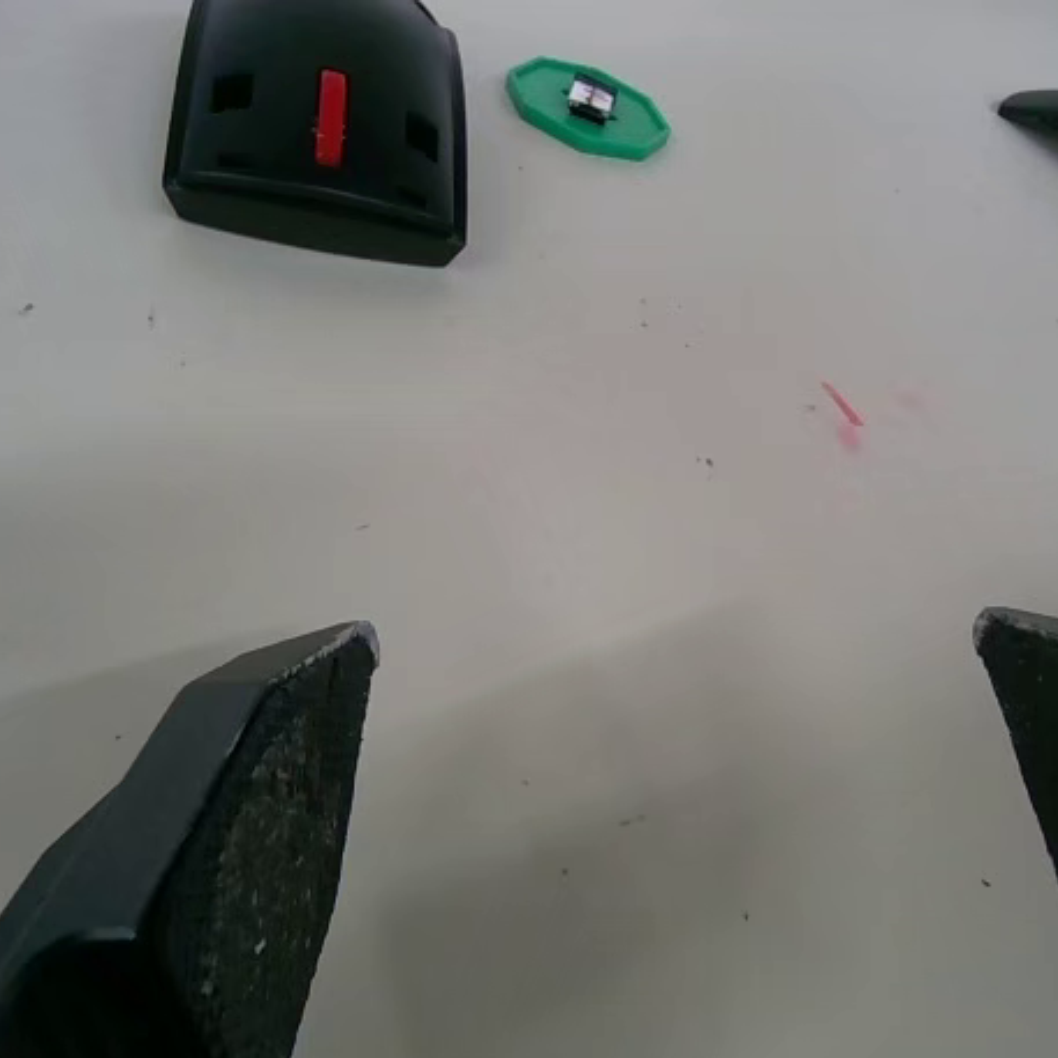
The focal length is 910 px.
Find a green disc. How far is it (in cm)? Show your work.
Position in the image: (538, 86)
Edge pixels: (512, 71), (661, 146)
Apparent size = √((661 − 512)² + (146 − 71)²) = 167 px
Real size ≈ 4.5 cm
Depth = focal length × real size / apparent size = 910 × 4.5 / 167 = 24.5 cm
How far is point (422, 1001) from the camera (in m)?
0.098
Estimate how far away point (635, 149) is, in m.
0.238
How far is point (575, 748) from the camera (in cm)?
12.7
